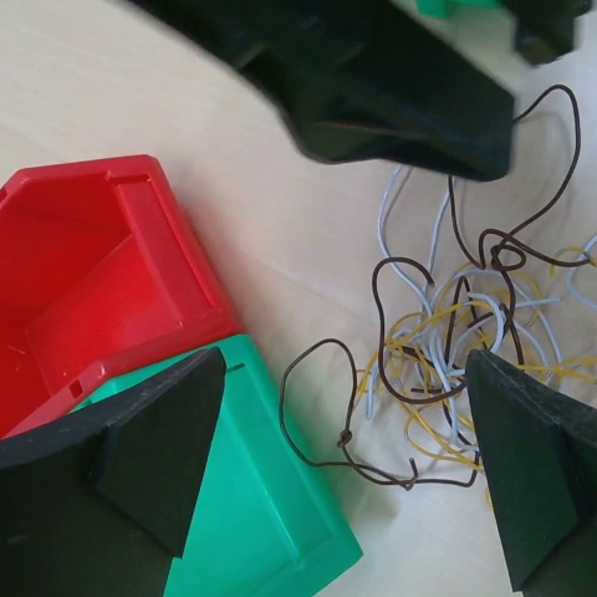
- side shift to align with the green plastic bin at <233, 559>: 6.6 centimetres to the left
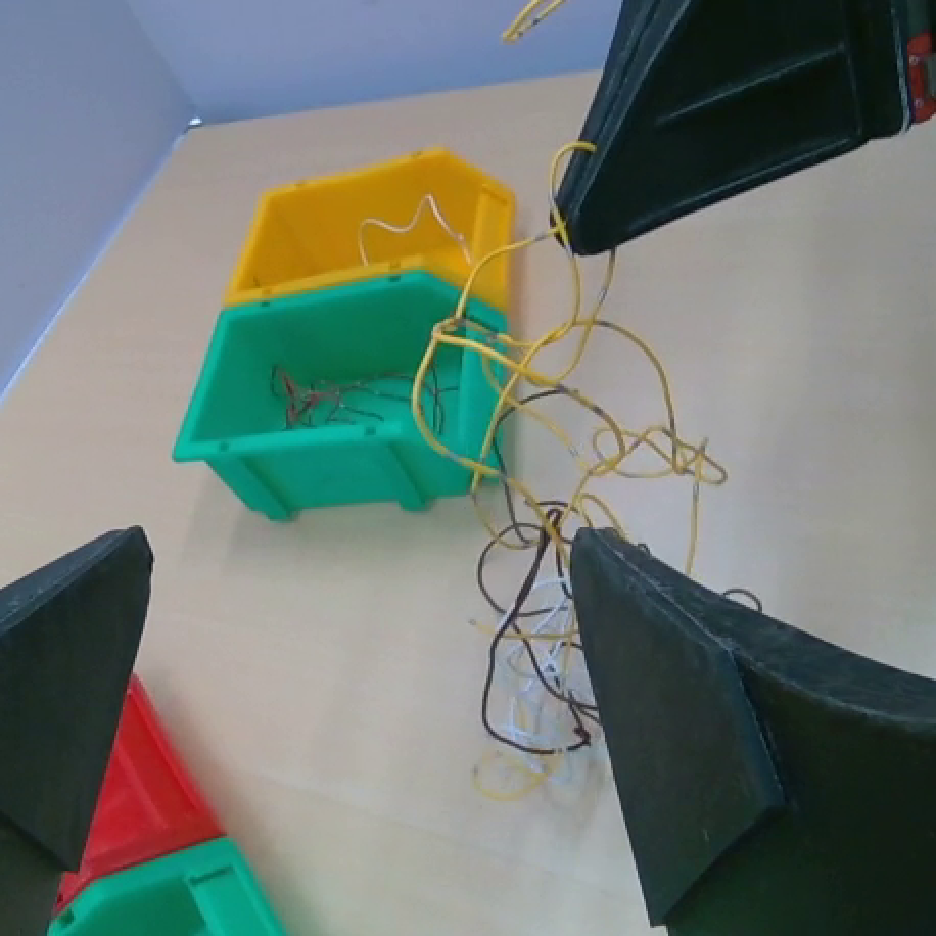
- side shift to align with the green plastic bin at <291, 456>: 4.8 centimetres to the left
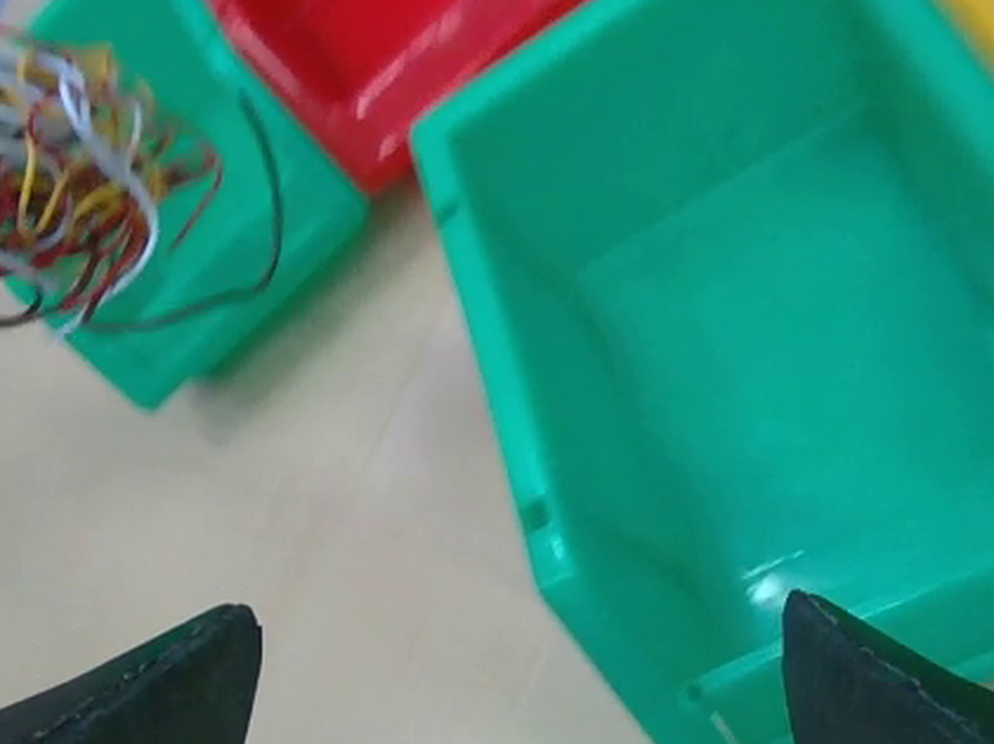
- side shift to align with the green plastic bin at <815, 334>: 8.0 centimetres to the right
